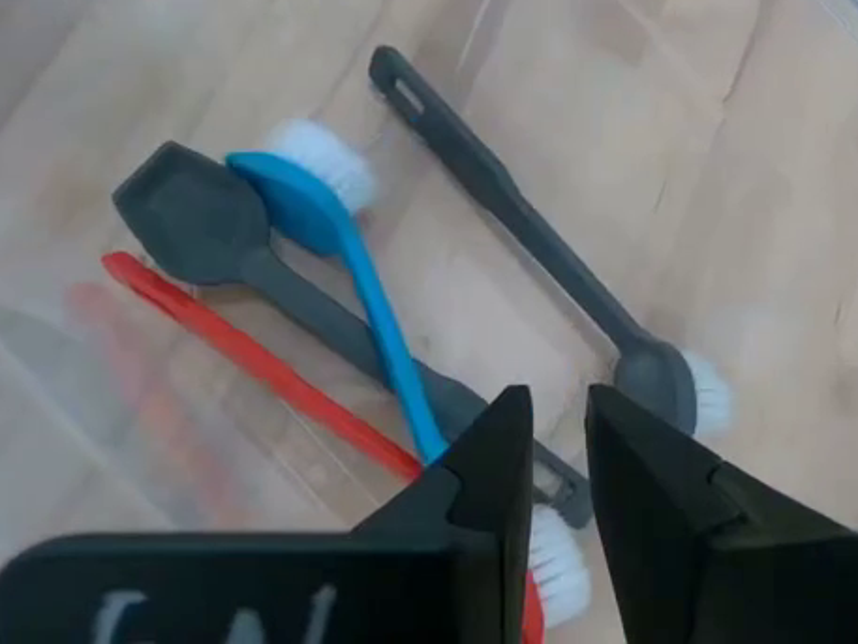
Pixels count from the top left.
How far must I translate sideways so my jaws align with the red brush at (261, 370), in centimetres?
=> Looks like 9.5 cm to the left.
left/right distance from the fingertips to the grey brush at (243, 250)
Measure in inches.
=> I'd say 4.0 in to the left.
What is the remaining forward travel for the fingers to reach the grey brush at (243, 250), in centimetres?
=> Looks like 10.7 cm.
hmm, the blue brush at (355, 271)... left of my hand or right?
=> From what I can see, left.
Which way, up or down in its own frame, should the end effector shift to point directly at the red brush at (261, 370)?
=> Move down.
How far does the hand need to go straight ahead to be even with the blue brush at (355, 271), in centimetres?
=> The blue brush at (355, 271): 10.1 cm.
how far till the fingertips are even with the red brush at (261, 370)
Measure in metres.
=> Something like 0.091 m.
